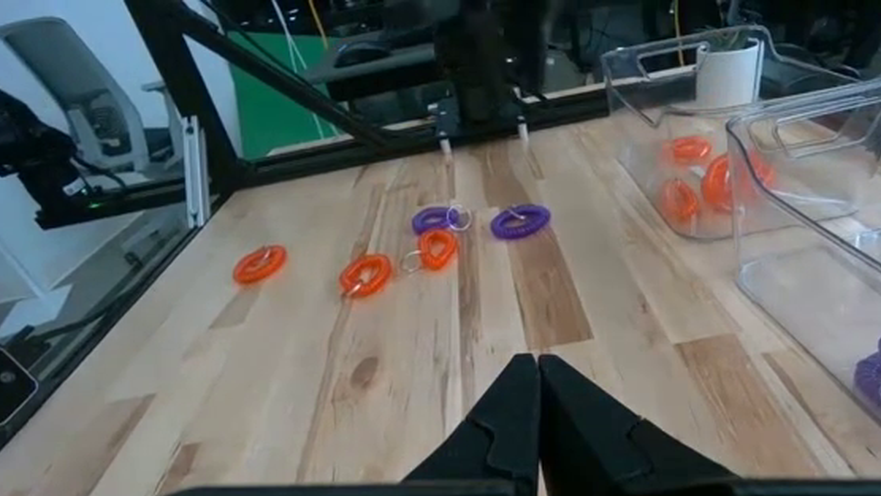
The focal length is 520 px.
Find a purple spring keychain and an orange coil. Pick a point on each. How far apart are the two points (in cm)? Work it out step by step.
Purple spring keychain: at (522, 219), depth ≈ 49.9 cm
Orange coil: at (680, 205), depth ≈ 44.0 cm
Offset across the image ≈ 13.3 cm
Depth offset = 49.9 − 44.0 = 5.9 cm
Straight-line distance = √(offset across the image² + depth offset²) = √(13.3² + 5.9²) = 14.5 cm
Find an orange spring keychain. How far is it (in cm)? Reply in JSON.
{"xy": [438, 238], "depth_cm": 49.1}
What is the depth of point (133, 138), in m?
2.492
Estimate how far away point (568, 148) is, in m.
0.655
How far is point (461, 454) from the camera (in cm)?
6.5
